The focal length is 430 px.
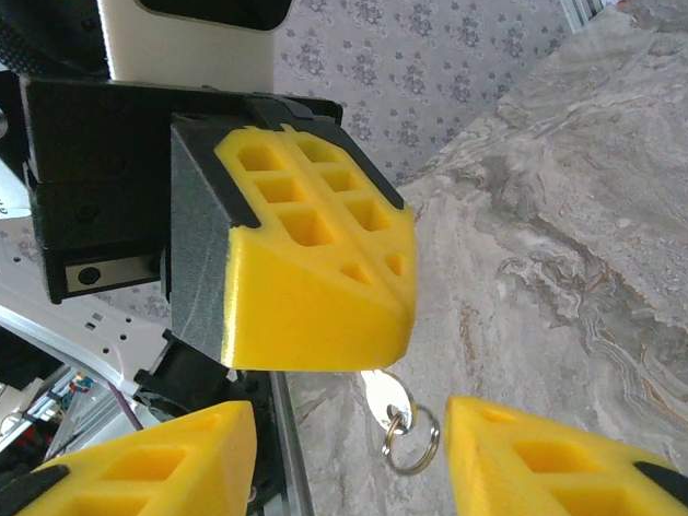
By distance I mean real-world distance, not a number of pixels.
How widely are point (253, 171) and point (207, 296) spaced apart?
1.28 inches

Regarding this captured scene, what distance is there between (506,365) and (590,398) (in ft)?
0.223

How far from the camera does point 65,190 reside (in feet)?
0.353

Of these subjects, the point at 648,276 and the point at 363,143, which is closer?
the point at 648,276

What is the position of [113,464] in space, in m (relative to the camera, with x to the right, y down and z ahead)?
(-0.036, 0.032, 0.066)

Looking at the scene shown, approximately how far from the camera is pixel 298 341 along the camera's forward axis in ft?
0.290

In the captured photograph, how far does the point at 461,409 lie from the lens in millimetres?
83

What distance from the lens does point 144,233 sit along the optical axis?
12.6cm

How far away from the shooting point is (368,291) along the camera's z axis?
8.5 centimetres

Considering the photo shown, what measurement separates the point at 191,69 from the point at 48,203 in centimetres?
5.3

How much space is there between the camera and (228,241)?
8.3cm

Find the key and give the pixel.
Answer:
[379, 390]

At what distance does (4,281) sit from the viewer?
36.5cm

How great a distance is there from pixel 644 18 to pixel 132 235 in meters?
0.710

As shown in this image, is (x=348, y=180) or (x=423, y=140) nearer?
(x=348, y=180)

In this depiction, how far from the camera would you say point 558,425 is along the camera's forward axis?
7.4 centimetres

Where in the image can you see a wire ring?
(411,443)

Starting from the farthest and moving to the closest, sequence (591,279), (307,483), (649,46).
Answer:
1. (649,46)
2. (307,483)
3. (591,279)

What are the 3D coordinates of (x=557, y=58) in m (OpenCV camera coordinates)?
(0.323, -0.303, 0.640)
